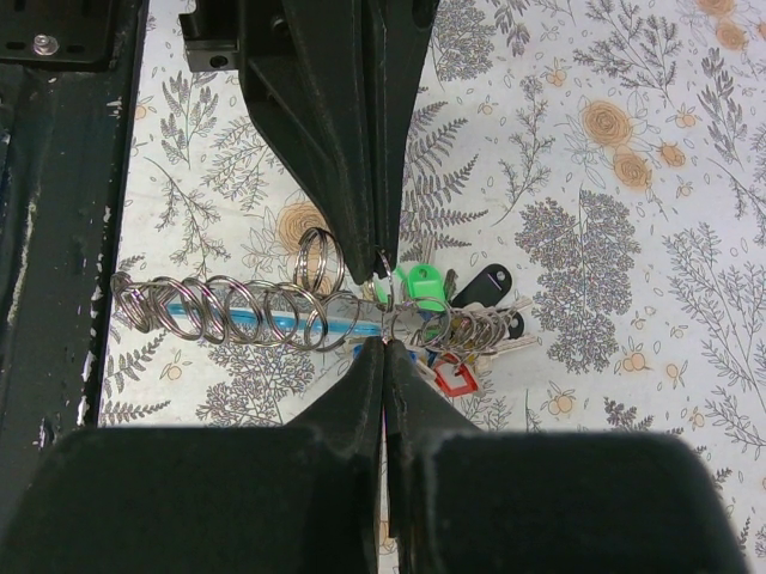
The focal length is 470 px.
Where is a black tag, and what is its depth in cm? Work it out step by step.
Position in the image: (491, 286)
Endpoints: (472, 280), (495, 304)
Apparent span = √((495 − 472)² + (304 − 280)²) = 33 px
Actual span ≈ 2.1 cm
Distance from the camera = focal length × actual span / apparent span = 470 × 2.1 / 33 = 29.9 cm
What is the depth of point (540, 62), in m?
0.356
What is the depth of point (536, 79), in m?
0.351
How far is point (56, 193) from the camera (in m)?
0.280
